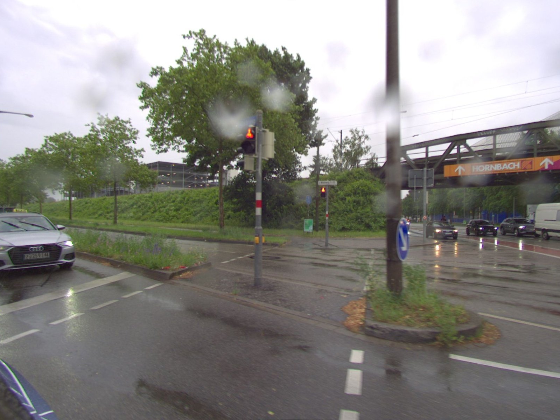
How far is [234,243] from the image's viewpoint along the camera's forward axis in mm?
19820

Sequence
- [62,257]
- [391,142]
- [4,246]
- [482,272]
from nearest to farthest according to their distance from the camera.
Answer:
[391,142] < [4,246] < [62,257] < [482,272]

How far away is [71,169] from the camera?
45.3 m

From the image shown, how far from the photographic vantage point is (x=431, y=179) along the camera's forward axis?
21990 mm

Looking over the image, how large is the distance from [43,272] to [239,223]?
30.5 meters

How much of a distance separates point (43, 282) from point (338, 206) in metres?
26.3

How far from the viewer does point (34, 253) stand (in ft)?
27.5

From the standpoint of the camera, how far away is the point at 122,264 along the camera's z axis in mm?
9478

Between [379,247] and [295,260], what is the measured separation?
27.0 ft

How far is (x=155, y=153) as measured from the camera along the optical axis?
78.5ft

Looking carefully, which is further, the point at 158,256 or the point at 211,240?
the point at 211,240

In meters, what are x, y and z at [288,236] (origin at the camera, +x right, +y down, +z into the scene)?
(0.67, 1.90, 25.59)

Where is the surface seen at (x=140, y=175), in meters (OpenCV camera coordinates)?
(-13.90, -3.33, 35.44)

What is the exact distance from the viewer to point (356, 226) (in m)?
28.4

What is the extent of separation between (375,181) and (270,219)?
37.9 ft

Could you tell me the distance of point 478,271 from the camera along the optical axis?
10.1 m

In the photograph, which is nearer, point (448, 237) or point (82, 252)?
point (82, 252)

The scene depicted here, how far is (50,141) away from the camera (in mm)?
45466

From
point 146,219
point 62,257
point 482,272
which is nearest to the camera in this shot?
point 62,257

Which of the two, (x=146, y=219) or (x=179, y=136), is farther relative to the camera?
(x=146, y=219)

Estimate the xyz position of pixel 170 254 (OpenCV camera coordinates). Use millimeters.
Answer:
(-3067, 1229, 9977)

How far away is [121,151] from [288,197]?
1764 centimetres

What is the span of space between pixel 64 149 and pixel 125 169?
15.6 m
